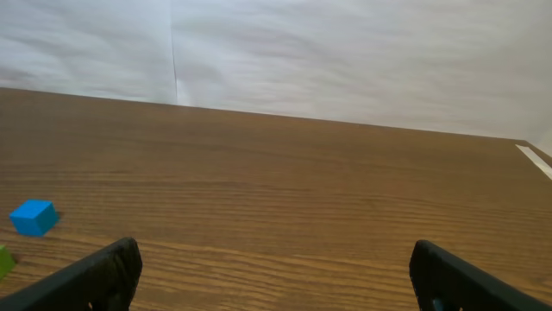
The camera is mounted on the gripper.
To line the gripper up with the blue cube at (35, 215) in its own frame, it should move 0.253 meters left and 0.117 meters down.
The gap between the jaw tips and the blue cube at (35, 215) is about 0.317 meters.
